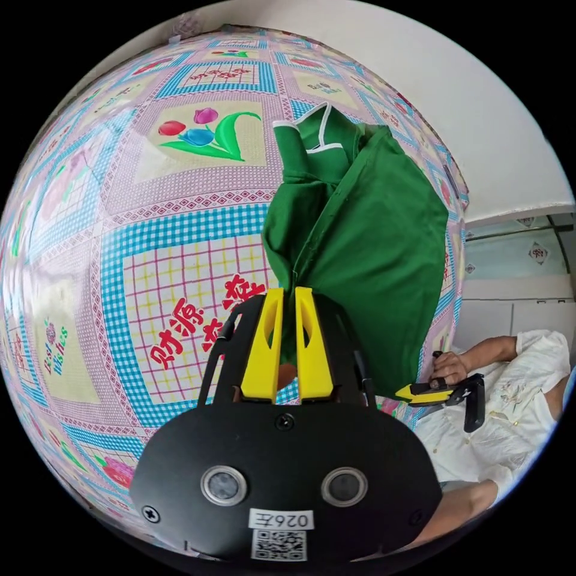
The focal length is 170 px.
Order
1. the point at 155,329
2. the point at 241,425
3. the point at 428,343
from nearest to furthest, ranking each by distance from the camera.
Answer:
the point at 241,425
the point at 155,329
the point at 428,343

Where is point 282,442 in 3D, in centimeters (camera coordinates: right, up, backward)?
(-0.3, -4.7, -4.1)

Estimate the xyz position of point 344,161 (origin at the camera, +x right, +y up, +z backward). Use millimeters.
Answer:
(91, 229, -234)

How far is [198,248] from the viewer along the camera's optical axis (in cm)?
18.2

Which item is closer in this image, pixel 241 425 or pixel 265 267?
pixel 241 425

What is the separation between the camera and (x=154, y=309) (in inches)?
6.37

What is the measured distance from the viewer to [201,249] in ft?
0.601

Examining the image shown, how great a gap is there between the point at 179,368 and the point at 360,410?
0.692 feet

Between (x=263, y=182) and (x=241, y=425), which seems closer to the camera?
(x=241, y=425)

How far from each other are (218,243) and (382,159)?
0.401 m

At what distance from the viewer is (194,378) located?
0.178 m

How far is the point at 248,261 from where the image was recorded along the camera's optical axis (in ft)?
0.669

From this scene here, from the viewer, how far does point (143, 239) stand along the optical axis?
0.153 meters

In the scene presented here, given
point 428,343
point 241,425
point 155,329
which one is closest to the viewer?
point 241,425

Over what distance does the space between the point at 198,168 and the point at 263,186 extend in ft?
0.315

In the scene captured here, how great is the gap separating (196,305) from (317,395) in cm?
17.2

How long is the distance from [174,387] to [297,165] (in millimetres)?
336

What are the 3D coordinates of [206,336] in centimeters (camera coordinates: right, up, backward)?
(-10.3, -5.2, -18.5)

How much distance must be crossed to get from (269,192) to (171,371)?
10.55 inches

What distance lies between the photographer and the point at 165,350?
0.544ft

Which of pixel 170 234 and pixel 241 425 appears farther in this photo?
pixel 170 234

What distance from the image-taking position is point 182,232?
174 millimetres

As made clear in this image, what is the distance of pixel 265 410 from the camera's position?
0.164 feet
